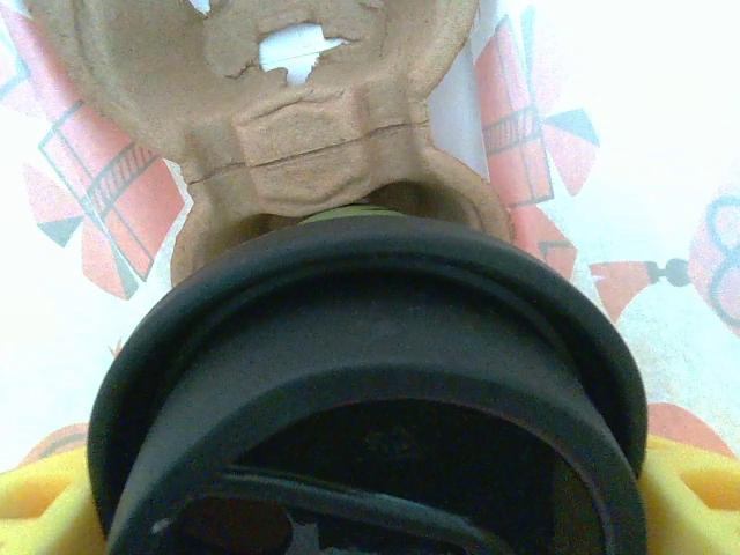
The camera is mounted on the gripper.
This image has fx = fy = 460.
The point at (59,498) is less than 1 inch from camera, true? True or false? False
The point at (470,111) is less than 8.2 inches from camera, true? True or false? True
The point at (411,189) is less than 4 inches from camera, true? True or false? False
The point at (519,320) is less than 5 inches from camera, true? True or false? True
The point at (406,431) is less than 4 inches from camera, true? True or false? True
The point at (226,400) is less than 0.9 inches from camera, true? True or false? False
